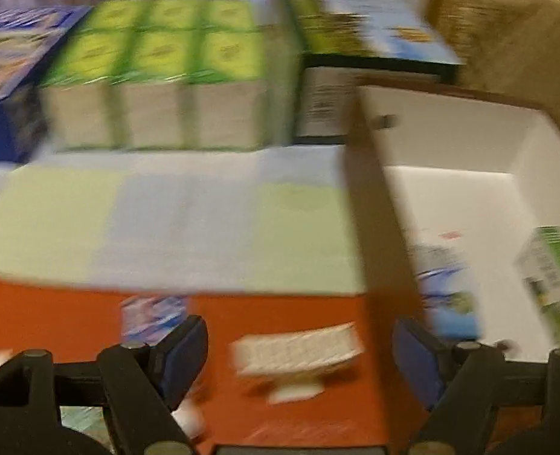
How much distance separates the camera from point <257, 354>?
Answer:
303 mm
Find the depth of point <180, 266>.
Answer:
401 mm
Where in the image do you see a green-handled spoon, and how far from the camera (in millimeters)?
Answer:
I can't see the green-handled spoon here.
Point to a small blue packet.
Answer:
<152, 315>
